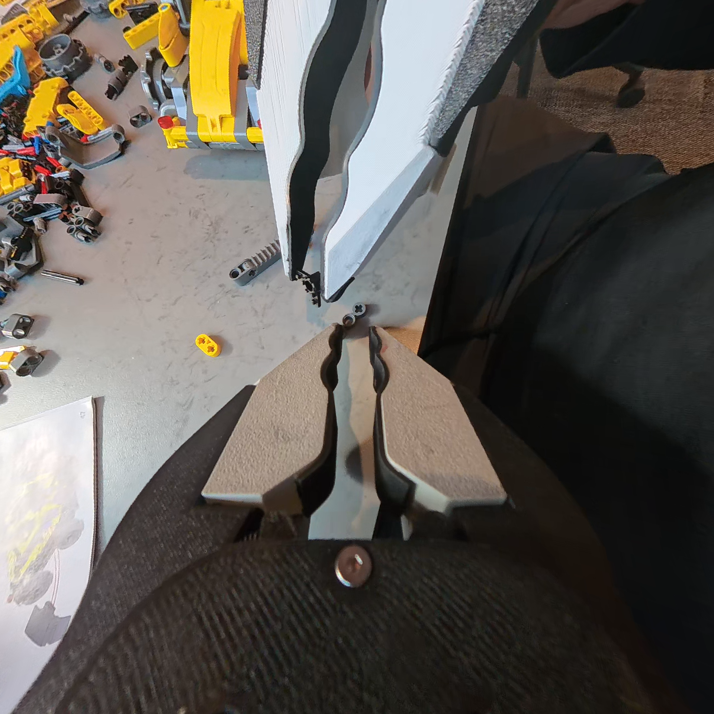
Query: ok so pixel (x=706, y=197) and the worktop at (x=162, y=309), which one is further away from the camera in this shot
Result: the worktop at (x=162, y=309)
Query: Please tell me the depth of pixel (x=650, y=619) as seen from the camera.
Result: around 10.1 cm
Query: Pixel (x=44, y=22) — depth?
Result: around 26.1 cm
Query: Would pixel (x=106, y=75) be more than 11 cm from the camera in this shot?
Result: yep
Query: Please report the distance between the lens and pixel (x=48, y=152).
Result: around 22.7 cm
